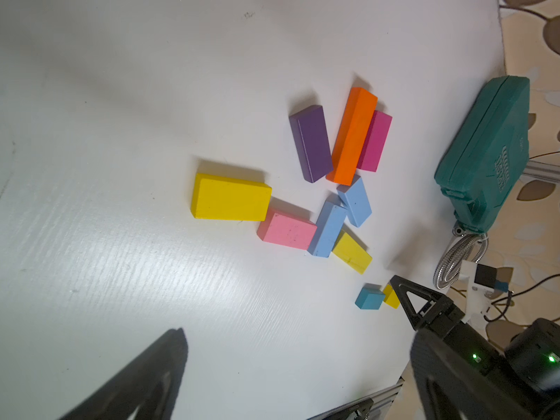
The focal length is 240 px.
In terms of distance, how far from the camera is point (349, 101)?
227 millimetres

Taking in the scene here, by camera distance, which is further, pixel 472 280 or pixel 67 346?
pixel 472 280

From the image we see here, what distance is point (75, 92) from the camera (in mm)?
137

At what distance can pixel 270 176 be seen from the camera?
0.215 metres

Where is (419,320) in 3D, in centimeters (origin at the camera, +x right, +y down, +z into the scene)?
(21.6, 16.0, 34.6)

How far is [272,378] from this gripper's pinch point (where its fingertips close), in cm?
28.8

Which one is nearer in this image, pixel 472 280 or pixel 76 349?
pixel 76 349

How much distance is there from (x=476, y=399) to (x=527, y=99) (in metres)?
0.486

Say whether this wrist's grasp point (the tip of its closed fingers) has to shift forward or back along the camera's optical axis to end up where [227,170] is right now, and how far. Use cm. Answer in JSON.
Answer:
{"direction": "forward", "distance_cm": 9.8}

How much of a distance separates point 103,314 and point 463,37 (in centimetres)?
48.5

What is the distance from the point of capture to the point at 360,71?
0.737ft

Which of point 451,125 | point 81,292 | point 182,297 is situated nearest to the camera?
point 81,292

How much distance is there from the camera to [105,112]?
0.145 meters

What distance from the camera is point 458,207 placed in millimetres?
408

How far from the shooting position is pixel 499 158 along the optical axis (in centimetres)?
35.9

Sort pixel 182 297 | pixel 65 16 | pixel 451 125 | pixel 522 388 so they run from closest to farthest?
pixel 65 16 < pixel 182 297 < pixel 522 388 < pixel 451 125

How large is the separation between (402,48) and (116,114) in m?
0.272

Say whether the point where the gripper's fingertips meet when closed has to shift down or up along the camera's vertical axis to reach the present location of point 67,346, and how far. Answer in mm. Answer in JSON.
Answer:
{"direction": "down", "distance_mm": 41}

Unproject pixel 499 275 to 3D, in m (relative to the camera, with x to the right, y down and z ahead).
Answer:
(0.629, 0.176, 0.617)

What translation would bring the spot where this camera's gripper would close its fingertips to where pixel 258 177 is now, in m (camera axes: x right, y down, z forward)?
(-0.026, -0.077, 0.114)

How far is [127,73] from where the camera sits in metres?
0.144

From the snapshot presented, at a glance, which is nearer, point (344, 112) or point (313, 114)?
point (313, 114)

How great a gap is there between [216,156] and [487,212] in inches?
20.28

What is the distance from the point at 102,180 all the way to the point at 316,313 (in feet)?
0.934

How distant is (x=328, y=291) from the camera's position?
0.327 meters

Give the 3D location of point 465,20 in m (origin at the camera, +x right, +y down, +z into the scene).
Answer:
(0.240, -0.230, 0.281)

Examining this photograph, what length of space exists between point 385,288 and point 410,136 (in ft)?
0.836
